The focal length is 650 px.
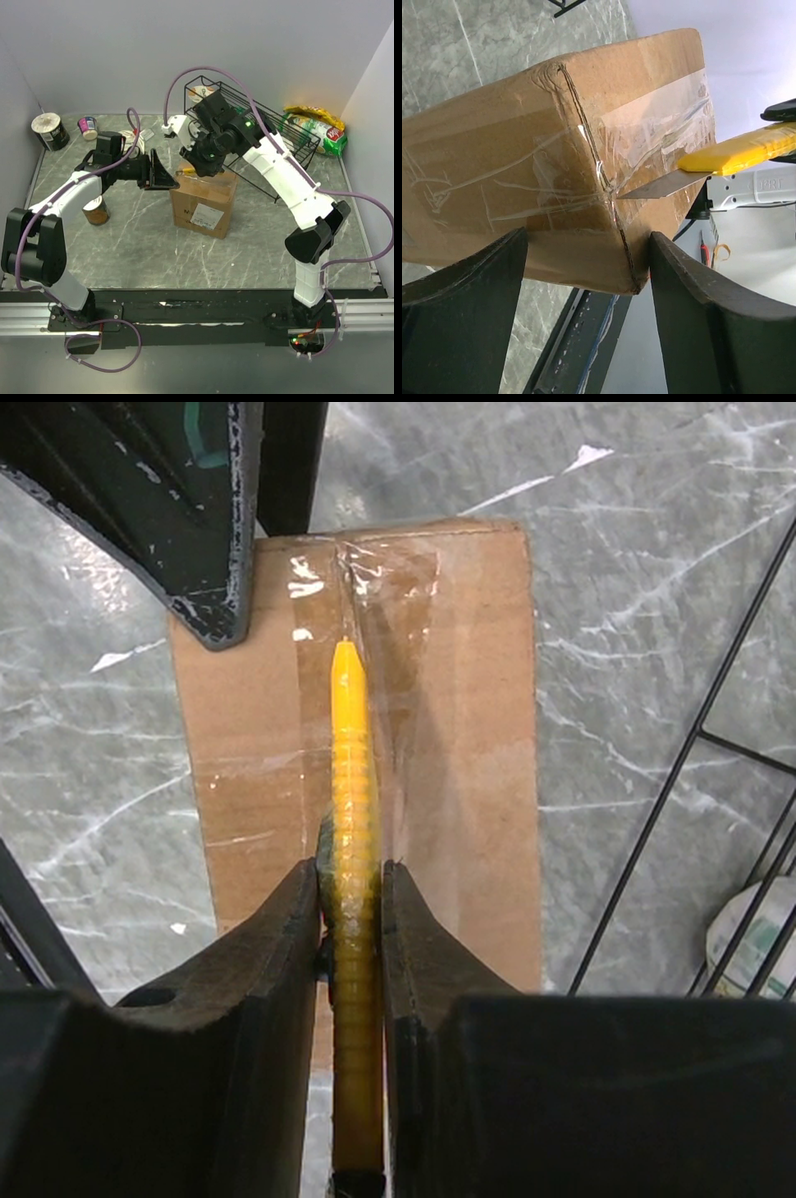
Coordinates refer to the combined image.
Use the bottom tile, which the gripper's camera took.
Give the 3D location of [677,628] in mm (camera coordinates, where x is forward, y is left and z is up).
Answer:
(411, -174, 107)

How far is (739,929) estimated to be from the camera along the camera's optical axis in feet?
1.390

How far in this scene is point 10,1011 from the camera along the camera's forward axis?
0.033m

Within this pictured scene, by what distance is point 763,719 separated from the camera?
435mm

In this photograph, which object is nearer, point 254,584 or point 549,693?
point 254,584

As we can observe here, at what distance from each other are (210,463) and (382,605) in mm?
56

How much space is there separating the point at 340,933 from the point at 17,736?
0.345 m

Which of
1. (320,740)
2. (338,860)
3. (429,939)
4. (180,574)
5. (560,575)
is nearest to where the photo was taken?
(429,939)

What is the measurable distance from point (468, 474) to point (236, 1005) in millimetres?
370

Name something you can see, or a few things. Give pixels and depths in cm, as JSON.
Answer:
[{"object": "utility knife", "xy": [350, 785], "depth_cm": 13.5}]

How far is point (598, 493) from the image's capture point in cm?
38.1

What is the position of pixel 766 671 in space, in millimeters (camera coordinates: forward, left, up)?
(425, -237, 83)

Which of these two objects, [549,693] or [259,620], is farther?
[549,693]

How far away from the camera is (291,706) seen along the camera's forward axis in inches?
7.08

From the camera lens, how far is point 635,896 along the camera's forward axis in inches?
18.33

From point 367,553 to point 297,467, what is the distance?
48 millimetres

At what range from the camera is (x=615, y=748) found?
43.0 cm

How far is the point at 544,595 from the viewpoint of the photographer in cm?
39.5
